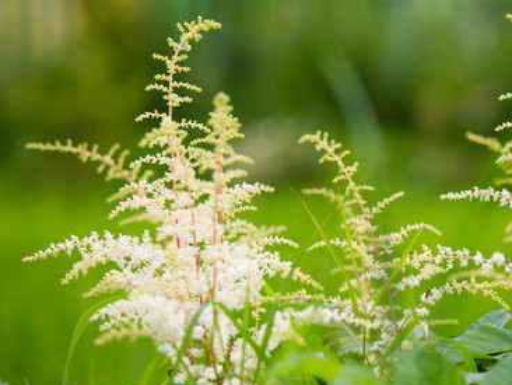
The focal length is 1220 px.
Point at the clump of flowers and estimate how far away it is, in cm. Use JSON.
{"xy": [188, 245], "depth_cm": 106.5}
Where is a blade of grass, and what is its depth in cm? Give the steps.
Pixel: (333, 252)
Edges: (293, 189), (360, 317)
Apparent size = sqrt((360 - 293)**2 + (317 - 189)**2) = 144 px
Real size ~ 12.2 cm
Distance = focal length * real size / apparent size = 1220 * 12.2 / 144 = 103.4 cm
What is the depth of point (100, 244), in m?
1.057
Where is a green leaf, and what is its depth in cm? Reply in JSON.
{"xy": [488, 340], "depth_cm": 102.4}
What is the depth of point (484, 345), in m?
1.020
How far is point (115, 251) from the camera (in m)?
1.063
